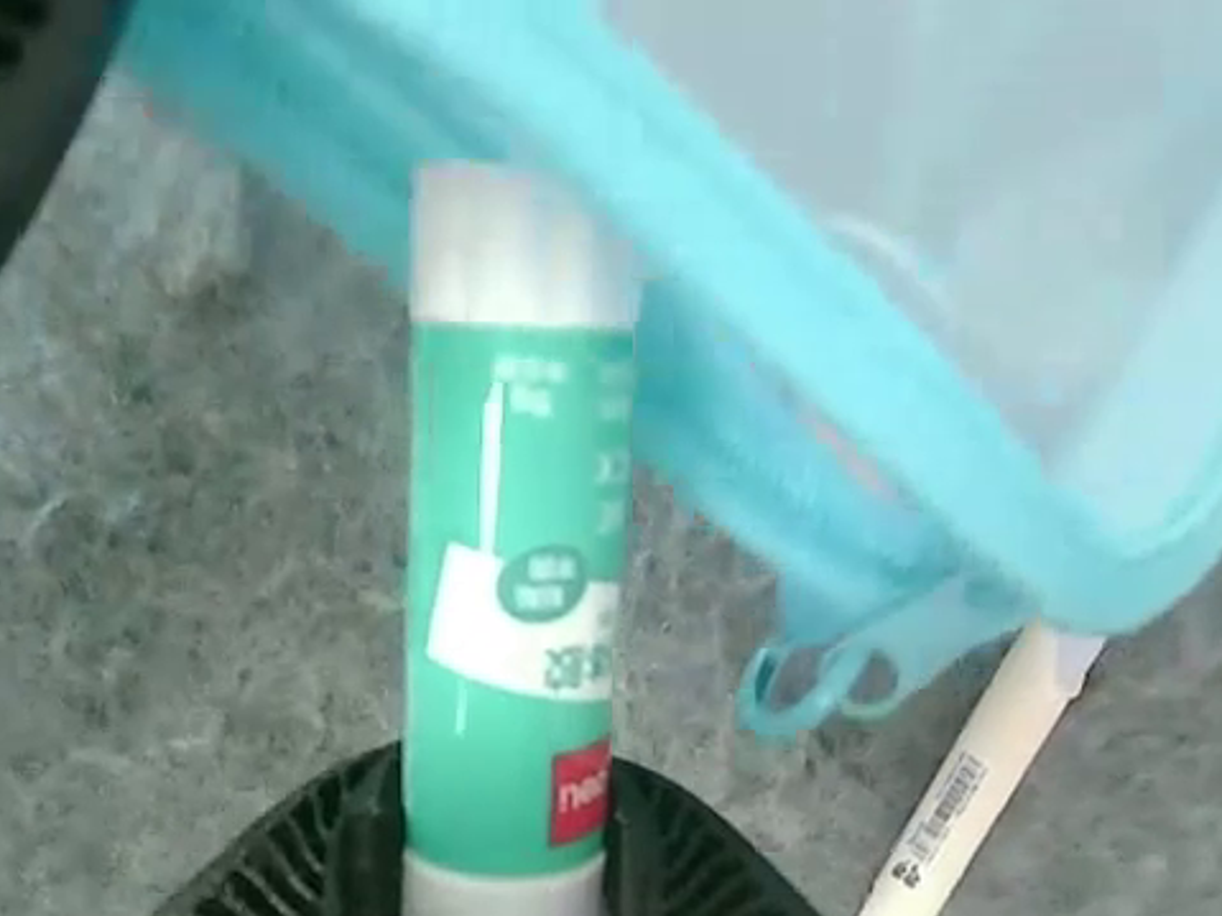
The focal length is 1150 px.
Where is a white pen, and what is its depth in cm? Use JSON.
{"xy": [988, 784], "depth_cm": 20.7}
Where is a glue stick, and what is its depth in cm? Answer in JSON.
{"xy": [506, 631], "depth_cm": 10.4}
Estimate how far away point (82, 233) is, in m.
0.182
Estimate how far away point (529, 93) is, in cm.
7.8
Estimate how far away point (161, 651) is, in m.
0.201
